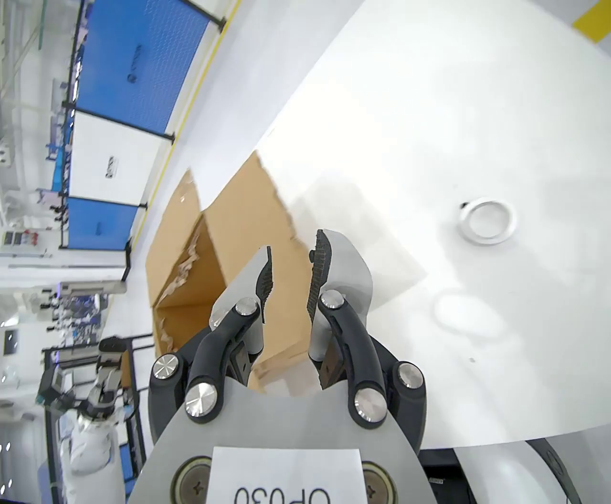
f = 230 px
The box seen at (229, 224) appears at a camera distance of 298 mm.
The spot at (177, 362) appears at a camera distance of 74 mm.
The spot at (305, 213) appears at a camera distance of 415 mm.
